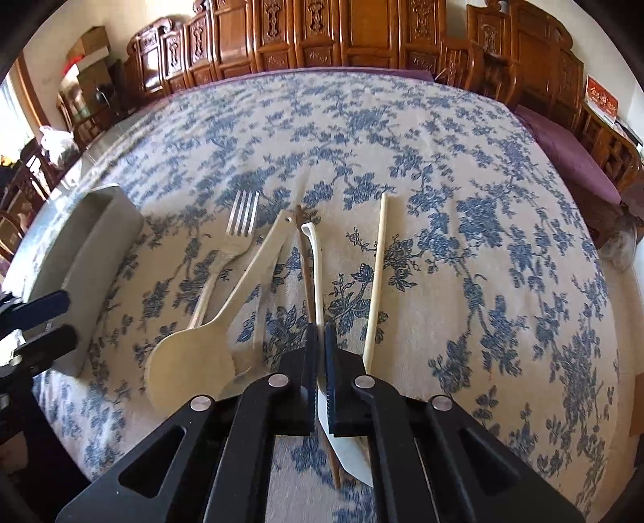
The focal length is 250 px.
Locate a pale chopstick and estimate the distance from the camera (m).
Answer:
(376, 274), 0.167 m

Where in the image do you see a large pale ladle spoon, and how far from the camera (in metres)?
(193,362), 0.125 metres

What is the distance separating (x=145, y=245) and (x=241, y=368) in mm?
173

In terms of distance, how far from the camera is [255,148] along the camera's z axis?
275 millimetres

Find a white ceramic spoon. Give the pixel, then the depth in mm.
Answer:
(315,262), 173 mm

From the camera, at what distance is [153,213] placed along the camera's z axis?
9.29 inches

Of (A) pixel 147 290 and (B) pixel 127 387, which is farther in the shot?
(A) pixel 147 290

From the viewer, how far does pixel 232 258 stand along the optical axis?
19.0cm

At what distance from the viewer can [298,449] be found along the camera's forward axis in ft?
0.382

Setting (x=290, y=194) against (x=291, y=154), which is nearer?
(x=290, y=194)

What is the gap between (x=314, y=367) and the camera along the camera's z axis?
0.089 meters

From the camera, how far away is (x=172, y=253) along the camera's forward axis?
0.658 feet

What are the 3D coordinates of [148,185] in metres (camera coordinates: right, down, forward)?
(-0.243, -0.121, 0.273)

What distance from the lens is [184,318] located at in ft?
0.544

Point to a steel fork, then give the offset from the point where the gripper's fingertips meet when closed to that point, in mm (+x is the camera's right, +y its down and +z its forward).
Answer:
(241, 219), offset (-72, -83, 82)

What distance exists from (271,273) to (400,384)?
11.7 cm

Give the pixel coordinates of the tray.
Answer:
[81,262]

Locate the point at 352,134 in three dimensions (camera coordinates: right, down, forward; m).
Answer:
(0.040, -0.168, 0.270)

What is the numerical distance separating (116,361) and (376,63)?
130.5cm

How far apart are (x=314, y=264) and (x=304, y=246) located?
2.3 cm

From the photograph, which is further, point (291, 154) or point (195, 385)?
point (291, 154)

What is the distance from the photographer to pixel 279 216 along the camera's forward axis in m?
0.207
